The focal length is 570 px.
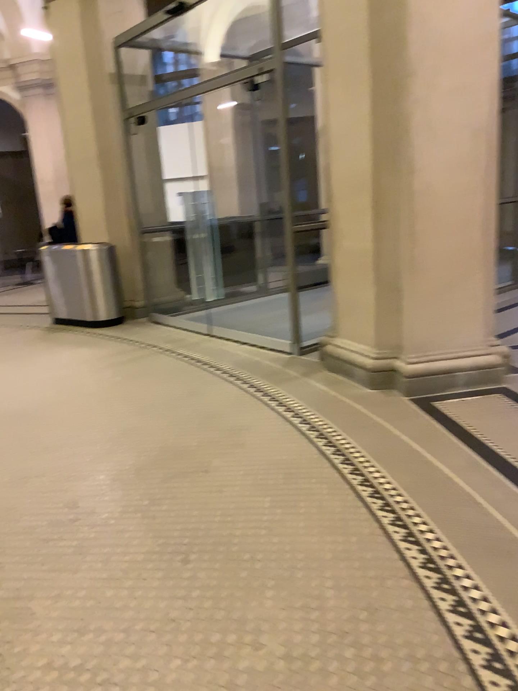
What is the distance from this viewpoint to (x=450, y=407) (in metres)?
3.72

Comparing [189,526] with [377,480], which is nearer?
[189,526]

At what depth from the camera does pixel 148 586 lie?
7.17 ft

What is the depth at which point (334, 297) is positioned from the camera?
4.45 metres

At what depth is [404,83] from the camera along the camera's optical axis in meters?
3.60

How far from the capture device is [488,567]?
85.0 inches

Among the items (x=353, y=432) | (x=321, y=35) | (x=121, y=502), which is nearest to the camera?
(x=121, y=502)

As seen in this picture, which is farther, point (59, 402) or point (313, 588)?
point (59, 402)

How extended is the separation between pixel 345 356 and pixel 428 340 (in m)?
0.66

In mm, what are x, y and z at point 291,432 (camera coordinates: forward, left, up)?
(3529, -207, -578)

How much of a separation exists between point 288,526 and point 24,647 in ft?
3.67

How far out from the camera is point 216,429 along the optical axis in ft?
12.0

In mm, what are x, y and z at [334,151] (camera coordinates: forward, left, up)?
(4109, -550, 1338)

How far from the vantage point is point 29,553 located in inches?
96.9

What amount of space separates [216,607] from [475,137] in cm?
330

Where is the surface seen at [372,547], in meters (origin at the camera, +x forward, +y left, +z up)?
(2.32, -0.46, -0.85)

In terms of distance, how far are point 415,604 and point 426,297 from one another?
239 cm

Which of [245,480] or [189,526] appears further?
[245,480]

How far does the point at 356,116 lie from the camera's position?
3.86 m

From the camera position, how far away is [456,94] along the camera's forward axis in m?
3.67

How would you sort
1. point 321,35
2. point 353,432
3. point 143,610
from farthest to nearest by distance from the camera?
point 321,35 > point 353,432 > point 143,610

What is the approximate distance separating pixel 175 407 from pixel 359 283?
5.29 ft

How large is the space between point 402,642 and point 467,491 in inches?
40.9
